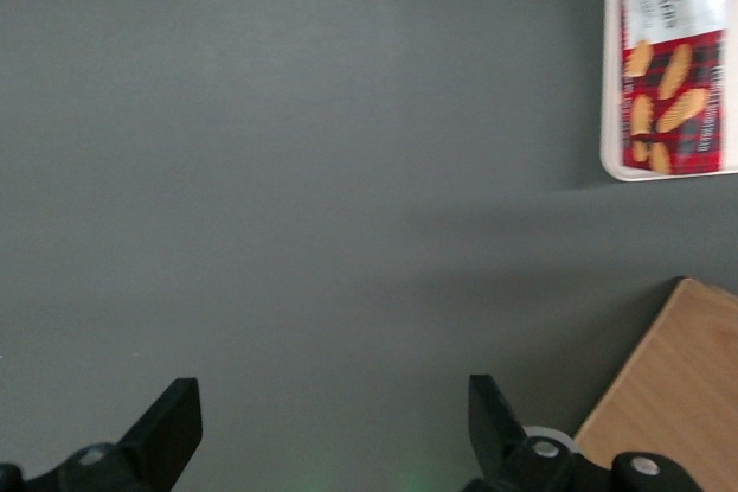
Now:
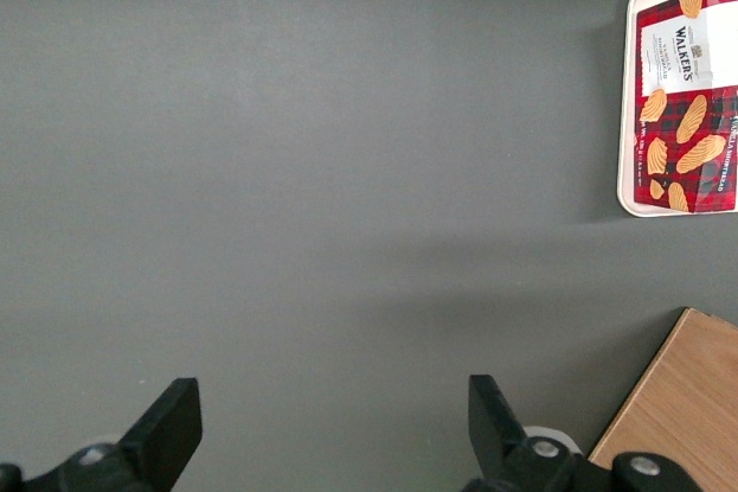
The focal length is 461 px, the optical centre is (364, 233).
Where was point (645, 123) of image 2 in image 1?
[628, 79]
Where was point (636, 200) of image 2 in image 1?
[621, 164]
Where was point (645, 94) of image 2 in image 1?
[628, 46]
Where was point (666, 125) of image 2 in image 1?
[649, 79]
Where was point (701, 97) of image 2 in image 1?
[683, 47]
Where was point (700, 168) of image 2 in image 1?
[681, 127]
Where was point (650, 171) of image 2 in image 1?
[635, 131]
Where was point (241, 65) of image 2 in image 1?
[203, 40]
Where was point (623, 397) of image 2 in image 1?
[615, 371]
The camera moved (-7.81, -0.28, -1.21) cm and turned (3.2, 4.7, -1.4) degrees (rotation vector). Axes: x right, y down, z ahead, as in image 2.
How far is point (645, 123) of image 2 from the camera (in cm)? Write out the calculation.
In image 1: (628, 79)
Lens distortion: small
Corrected for the turn = (628, 79) rotated by (-3.2, -4.7, 1.4) degrees = (579, 119)
Shift in x = 579 − 645 = -66 px
Pixels from centre = 579 − 364 = 215 px
Depth = (focal length × move right − pixels from centre × move ahead) ÷ shift = (461 × (-7.81) − 215 × (-1.21)) ÷ (-66) = (-3600.41 − (-260.15)) ÷ (-66) = -3340.26 ÷ (-66) = 50.6 cm
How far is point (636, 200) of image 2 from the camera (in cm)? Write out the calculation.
In image 1: (621, 164)
Lens distortion: small
Corrected for the turn = (621, 164) rotated by (-3.2, -4.7, 1.4) degrees = (573, 198)
Shift in x = 573 − 636 = -63 px
Pixels from centre = 573 − 364 = 209 px
Depth = (focal length × move right − pixels from centre × move ahead) ÷ shift = (461 × (-7.81) − 209 × (-1.21)) ÷ (-63) = (-3600.41 − (-252.89)) ÷ (-63) = -3347.52 ÷ (-63) = 53.1 cm
